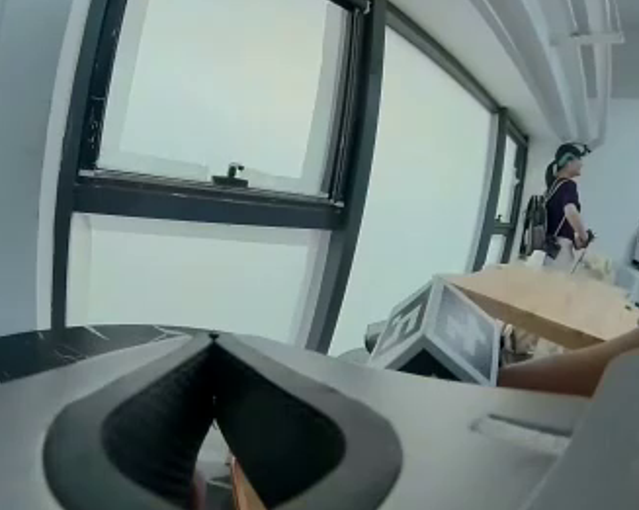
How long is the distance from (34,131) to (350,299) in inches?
51.21

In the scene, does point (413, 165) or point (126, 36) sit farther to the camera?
point (413, 165)

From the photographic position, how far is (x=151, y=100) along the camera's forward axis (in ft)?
1.95

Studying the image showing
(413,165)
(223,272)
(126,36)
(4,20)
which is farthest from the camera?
(413,165)

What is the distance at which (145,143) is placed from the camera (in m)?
0.62

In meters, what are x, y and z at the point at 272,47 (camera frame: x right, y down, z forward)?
(-0.106, -0.633, 0.767)

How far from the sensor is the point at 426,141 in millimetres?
1461

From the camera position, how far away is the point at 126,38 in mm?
485

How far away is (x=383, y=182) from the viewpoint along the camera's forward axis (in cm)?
129.1

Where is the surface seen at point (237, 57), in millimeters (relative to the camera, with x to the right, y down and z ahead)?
(-204, -568, 706)

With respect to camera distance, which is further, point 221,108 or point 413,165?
point 413,165

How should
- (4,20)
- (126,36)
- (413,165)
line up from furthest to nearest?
(413,165), (126,36), (4,20)

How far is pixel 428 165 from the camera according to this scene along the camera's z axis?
60.09 inches

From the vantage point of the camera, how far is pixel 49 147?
10.41 inches

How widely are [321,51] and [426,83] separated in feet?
2.34

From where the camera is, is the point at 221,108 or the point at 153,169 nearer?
the point at 153,169

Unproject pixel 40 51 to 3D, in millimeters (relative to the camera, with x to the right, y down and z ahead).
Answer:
(-327, -247, 193)

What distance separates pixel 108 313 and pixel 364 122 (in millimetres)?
1027

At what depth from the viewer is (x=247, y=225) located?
0.85 metres

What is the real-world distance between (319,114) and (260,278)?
60.7cm

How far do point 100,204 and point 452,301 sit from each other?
26.84 inches

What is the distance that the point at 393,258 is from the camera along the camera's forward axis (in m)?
1.53

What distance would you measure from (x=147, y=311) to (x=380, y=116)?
1.13m
